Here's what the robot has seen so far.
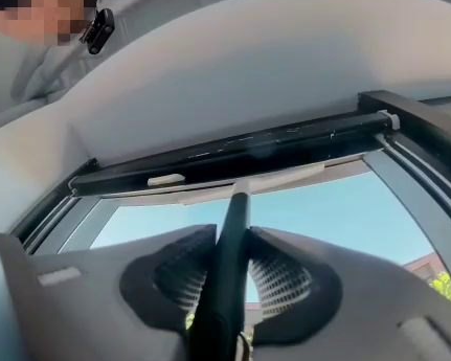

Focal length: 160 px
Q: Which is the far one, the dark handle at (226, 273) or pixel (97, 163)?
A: pixel (97, 163)
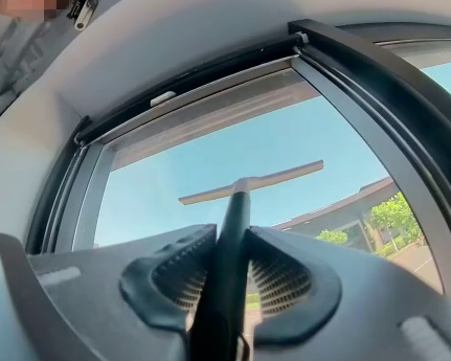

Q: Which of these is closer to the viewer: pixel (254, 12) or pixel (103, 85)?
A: pixel (254, 12)
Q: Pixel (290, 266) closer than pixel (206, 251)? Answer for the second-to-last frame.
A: yes
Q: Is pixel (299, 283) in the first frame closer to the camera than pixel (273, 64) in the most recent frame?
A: yes
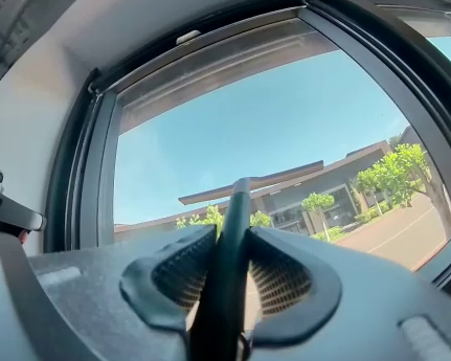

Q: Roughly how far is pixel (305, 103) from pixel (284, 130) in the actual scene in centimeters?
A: 8.2
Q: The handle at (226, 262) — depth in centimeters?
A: 9.4
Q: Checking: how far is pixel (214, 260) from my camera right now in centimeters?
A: 9.7
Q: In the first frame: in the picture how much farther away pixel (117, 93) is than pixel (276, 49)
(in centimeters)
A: 9.7
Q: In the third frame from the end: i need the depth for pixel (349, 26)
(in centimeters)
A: 16.6
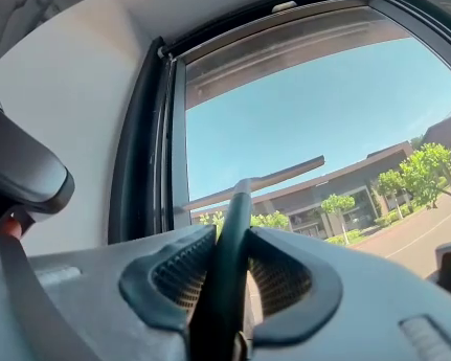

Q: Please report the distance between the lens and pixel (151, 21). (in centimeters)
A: 35.2
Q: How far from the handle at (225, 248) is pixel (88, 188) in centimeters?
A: 22.2
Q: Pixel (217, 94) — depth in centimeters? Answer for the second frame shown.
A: 44.9
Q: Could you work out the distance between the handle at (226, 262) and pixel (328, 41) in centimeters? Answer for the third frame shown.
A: 56.3
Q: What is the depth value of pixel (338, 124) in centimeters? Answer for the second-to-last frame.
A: 26.5
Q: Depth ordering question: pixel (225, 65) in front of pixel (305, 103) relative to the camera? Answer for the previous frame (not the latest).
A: no
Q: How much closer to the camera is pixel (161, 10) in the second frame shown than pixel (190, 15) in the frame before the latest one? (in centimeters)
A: 9.3
